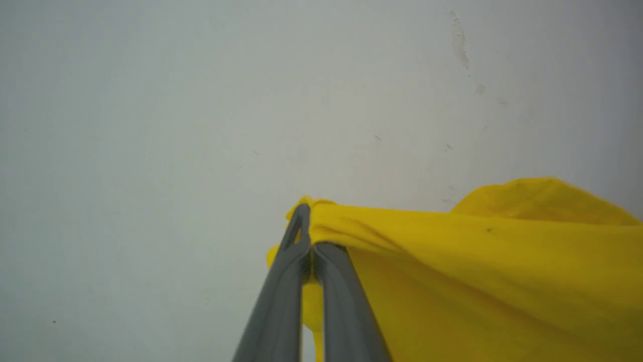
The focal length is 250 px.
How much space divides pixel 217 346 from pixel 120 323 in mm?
179

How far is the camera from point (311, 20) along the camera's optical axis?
37.8 cm

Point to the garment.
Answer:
(477,272)

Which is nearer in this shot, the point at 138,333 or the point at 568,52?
the point at 568,52

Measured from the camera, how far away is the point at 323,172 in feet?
1.325

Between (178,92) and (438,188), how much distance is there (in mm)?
447

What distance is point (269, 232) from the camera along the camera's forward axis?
0.423m

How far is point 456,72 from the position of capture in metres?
0.381

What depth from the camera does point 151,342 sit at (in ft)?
1.454

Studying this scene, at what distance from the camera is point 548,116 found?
38.8 cm

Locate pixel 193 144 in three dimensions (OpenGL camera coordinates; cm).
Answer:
(-20.6, 5.2, -40.2)

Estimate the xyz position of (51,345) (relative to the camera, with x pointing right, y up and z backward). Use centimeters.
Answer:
(-50.0, -31.3, -42.4)

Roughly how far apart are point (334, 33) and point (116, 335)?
0.646 metres

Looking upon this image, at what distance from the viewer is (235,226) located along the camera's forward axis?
42.1 cm

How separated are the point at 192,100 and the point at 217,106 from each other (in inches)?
1.61

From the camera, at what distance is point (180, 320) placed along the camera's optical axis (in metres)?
0.436
